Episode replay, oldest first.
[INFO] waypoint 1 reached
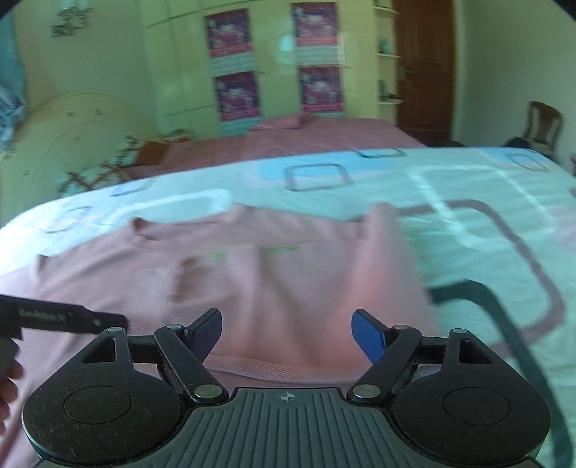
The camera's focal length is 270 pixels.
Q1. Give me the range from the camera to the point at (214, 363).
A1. approximately 196 mm

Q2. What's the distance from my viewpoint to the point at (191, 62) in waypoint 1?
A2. approximately 1855 mm

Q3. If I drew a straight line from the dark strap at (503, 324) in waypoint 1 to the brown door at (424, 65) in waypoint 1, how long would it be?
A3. approximately 3255 mm

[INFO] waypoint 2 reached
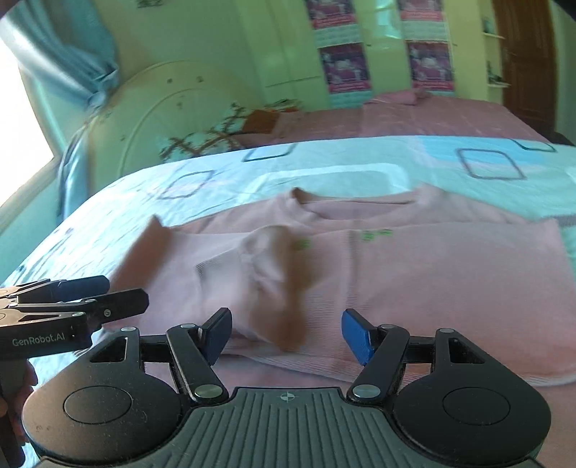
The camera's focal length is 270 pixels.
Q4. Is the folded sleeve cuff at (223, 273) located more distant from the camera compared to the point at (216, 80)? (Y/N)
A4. N

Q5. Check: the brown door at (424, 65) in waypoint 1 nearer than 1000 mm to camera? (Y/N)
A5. N

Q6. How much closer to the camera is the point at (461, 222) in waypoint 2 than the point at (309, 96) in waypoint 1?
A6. 1875 mm

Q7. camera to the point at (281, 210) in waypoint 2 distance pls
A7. approximately 335 mm

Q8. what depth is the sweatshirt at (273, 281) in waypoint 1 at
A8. approximately 266 mm

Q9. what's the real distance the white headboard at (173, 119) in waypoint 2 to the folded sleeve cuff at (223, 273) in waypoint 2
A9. approximately 1348 mm

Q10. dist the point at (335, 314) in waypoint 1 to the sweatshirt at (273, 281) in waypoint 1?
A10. approximately 73 mm

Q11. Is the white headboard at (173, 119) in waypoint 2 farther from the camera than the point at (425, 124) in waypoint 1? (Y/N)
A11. N

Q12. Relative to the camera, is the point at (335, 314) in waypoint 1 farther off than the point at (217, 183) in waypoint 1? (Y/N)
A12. N

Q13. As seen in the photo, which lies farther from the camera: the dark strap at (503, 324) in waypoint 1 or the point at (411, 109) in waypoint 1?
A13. the point at (411, 109) in waypoint 1

